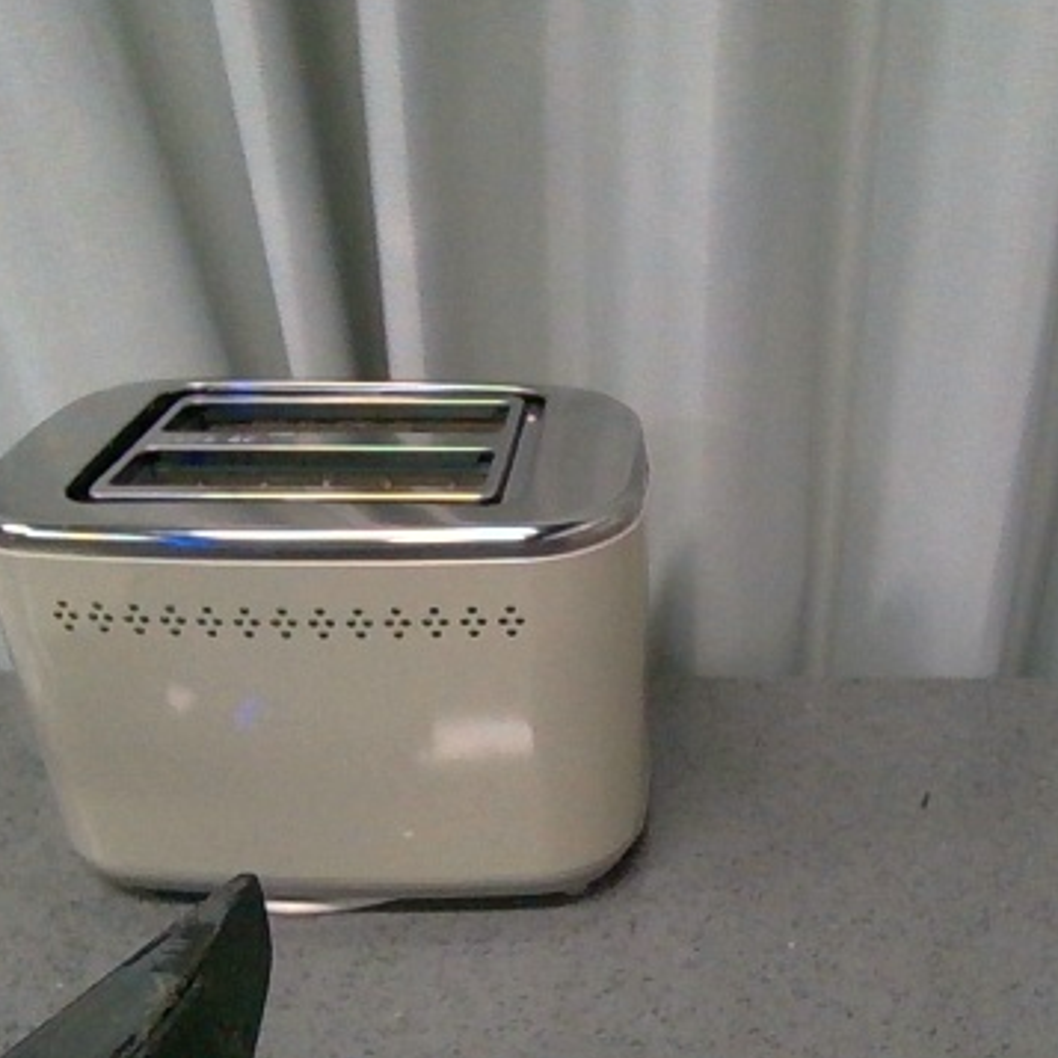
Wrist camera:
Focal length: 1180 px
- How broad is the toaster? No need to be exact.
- roughly 24 centimeters
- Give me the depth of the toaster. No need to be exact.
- That's 43 centimeters.
